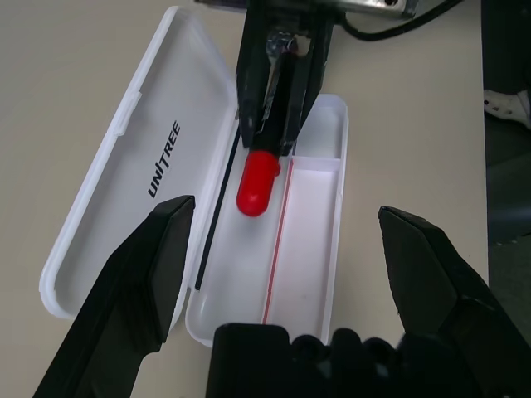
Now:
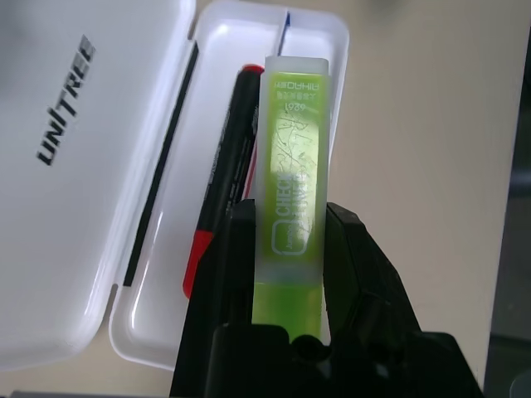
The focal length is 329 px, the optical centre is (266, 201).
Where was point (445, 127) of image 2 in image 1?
[428, 161]
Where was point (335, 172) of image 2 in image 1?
[347, 199]
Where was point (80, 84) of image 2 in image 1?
[171, 149]
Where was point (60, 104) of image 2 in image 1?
[161, 160]
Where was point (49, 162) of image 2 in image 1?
[153, 196]
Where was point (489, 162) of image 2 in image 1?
[465, 182]
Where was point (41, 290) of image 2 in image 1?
hidden
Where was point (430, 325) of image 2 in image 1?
hidden
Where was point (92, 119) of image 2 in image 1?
[177, 171]
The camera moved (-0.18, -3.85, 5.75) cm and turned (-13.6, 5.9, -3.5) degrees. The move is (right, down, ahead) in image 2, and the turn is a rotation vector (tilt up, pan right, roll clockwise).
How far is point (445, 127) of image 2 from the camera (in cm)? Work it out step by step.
Same point in image 1: (428, 161)
Lens distortion: small
Without the rotation = (428, 161) rotated by (13.6, -5.9, 3.5) degrees = (400, 91)
Shift in x = 400 − 445 = -45 px
Pixels from centre = 400 − 266 = 134 px
Depth = (focal length × move right − pixels from centre × move ahead) ÷ shift = (329 × (-0.18) − 134 × 5.75) ÷ (-45) = (-59.22 − 770.5) ÷ (-45) = -829.72 ÷ (-45) = 18.4 cm
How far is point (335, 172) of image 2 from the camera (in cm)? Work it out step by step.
Same point in image 1: (347, 199)
Lens distortion: small
Without the rotation = (347, 199) rotated by (13.6, -5.9, 3.5) degrees = (316, 124)
Shift in y = 124 − 172 = -48 px
Pixels from centre = 124 − 201 = -77 px
Depth = (focal length × move down − pixels from centre × move ahead) ÷ shift = (329 × (-3.85) − (-77) × 5.75) ÷ (-48) = (-1266.65 − (-442.75)) ÷ (-48) = -823.9 ÷ (-48) = 17.2 cm
